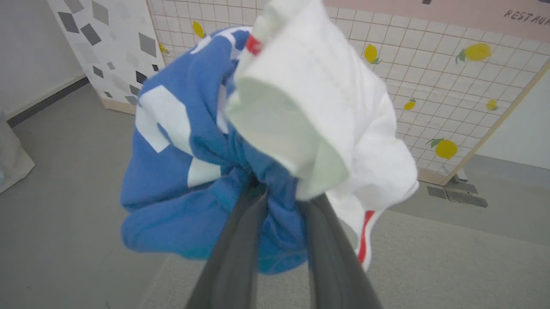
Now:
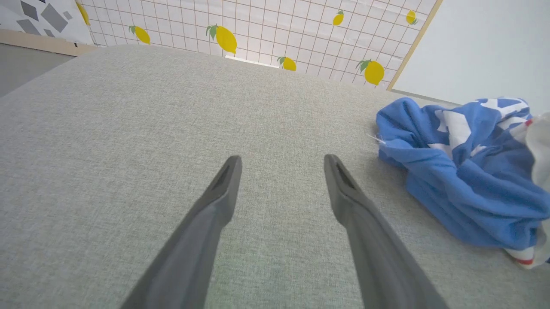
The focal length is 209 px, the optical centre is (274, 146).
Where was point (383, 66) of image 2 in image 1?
[457, 144]
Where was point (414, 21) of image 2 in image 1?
[495, 108]
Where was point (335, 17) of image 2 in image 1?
[407, 103]
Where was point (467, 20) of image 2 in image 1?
out of view
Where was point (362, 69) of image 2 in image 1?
[432, 146]
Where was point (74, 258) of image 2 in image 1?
out of view
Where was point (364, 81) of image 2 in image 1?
[434, 155]
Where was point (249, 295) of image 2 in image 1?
out of view
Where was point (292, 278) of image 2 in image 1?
out of view
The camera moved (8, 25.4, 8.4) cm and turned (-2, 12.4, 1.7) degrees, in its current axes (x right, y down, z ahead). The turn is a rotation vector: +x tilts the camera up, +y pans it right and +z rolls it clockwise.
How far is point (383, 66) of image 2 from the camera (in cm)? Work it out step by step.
In image 1: (457, 144)
Lens distortion: small
With the camera's turn undone = (457, 144) rotated by (2, -12.4, -1.7) degrees = (389, 133)
Shift in y = 133 - 66 = 67 px
Pixels from centre = 133 - 146 = -13 px
Depth = (focal length * move down - pixels from centre * move ahead) / shift = (209 * 25.4 - (-13) * 8.4) / 67 = (5308.6 - (-109.2)) / 67 = 5417.8 / 67 = 80.9 cm
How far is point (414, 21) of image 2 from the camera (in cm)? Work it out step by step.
In image 1: (495, 108)
Lens distortion: too large to triangulate
Estimated depth ≈ 68.1 cm
